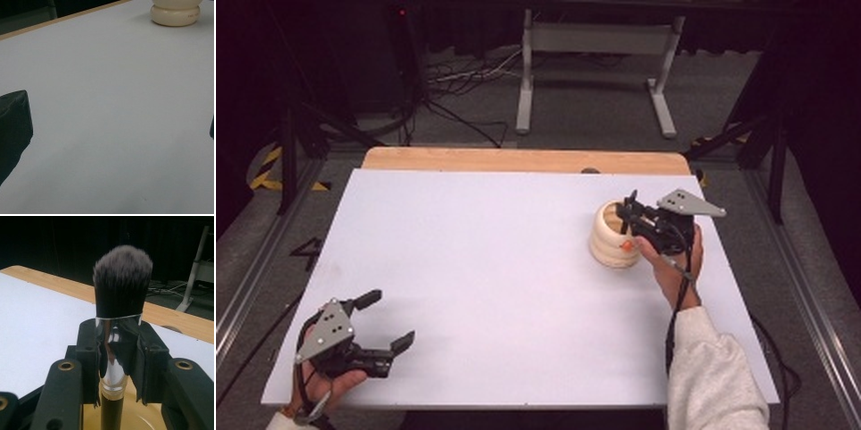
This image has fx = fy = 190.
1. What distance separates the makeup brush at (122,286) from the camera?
I'd say 7.4 cm.
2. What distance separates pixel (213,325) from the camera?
I'd say 37.4 cm.
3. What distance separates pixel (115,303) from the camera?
I'd say 7.8 cm.
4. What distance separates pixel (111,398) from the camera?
I'd say 10.1 cm.
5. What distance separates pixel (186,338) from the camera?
I'd say 31.4 cm.
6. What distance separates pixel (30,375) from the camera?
I'd say 24.5 cm.
